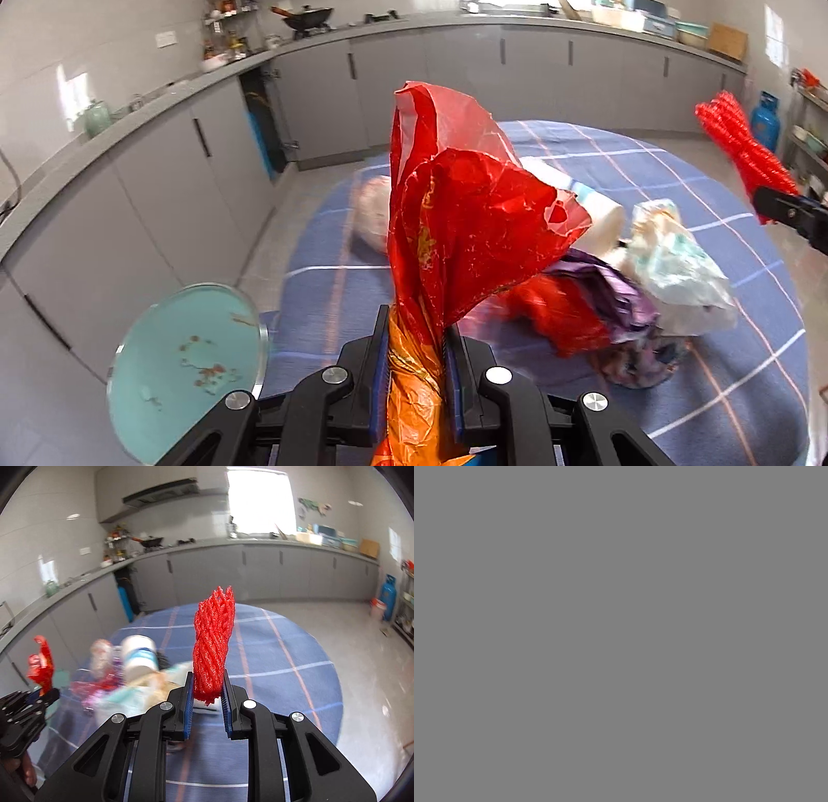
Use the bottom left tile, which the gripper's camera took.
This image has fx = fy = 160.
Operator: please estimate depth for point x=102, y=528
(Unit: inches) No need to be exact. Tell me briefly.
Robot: Seen from the camera, point x=102, y=528 lies at a depth of 59 in.
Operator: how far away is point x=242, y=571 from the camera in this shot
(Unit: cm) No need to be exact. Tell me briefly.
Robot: The distance from the camera to point x=242, y=571 is 160 cm.
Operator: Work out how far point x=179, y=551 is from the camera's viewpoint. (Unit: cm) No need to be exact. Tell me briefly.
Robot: In camera coordinates, point x=179, y=551 has a depth of 151 cm.
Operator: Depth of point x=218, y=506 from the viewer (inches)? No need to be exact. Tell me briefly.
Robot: Along the camera's viewing axis, point x=218, y=506 is 63 in out.
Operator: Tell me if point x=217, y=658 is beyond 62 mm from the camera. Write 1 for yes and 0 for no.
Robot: 1
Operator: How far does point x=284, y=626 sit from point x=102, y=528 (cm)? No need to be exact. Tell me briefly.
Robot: Measured in 3D, the distance from point x=102, y=528 to point x=284, y=626 is 248 cm.
